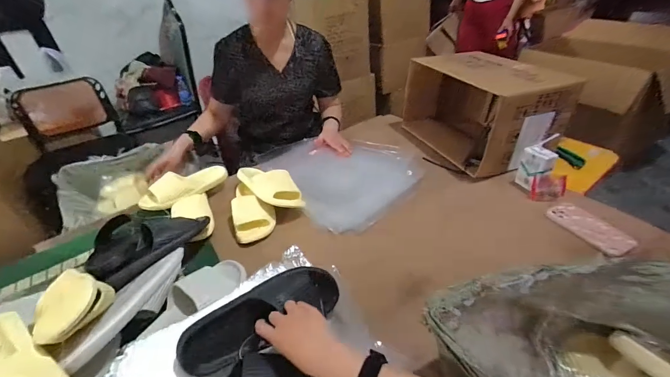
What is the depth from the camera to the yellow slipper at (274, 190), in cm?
89.6
